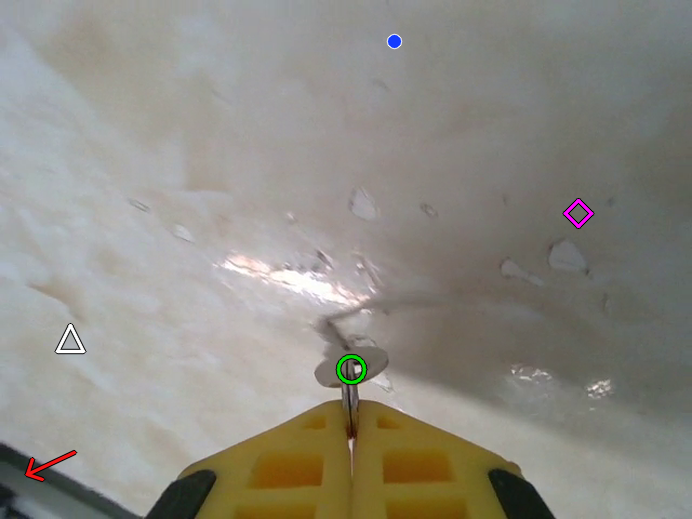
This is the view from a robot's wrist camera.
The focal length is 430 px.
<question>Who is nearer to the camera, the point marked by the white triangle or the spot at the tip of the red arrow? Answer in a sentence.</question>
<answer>The nearer to the camera, of the point marked by the white triangle and the spot at the tip of the red arrow, is the point marked by the white triangle.</answer>
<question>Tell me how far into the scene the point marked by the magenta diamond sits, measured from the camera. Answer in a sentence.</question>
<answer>As far as I can tell, the point marked by the magenta diamond is 9.0 cm from the camera.</answer>
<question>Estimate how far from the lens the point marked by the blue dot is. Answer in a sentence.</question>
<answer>As far as I can tell, the point marked by the blue dot is 9.2 cm from the camera.</answer>
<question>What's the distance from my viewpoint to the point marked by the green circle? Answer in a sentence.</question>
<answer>Relative to the camera, the point marked by the green circle sits at a depth of 10.4 cm.</answer>
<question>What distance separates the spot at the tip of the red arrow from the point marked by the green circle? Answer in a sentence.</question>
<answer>The vector from the spot at the tip of the red arrow to the point marked by the green circle has a length of 17.5 cm.</answer>
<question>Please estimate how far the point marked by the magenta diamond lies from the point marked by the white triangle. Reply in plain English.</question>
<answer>Straight-line distance, the point marked by the magenta diamond to the point marked by the white triangle: 16.4 cm.</answer>
